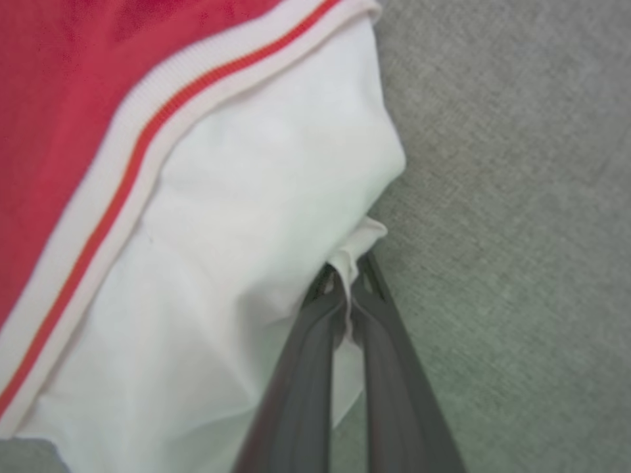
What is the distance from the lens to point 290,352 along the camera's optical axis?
0.068 meters

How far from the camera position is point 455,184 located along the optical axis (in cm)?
9.2

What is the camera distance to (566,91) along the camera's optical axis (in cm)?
8.8

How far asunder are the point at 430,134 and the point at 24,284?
5.13 inches

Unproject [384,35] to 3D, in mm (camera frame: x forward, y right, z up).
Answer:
(90, 20, 58)

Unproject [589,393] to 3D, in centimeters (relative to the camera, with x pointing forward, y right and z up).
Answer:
(9.4, 8.8, -5.1)

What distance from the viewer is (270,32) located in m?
0.084

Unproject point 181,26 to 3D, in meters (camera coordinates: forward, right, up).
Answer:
(0.088, -0.036, 0.057)

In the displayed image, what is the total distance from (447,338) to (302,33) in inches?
3.77

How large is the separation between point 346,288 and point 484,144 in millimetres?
59

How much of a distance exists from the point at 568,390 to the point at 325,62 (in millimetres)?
124

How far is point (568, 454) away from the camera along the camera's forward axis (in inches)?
3.77

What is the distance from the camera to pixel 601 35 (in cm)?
8.6

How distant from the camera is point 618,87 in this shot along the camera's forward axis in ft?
0.285

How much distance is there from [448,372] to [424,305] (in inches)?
0.91

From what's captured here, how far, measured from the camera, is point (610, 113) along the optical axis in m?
0.087

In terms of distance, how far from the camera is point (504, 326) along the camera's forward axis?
0.094 m

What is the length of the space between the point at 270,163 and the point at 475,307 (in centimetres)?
7.4
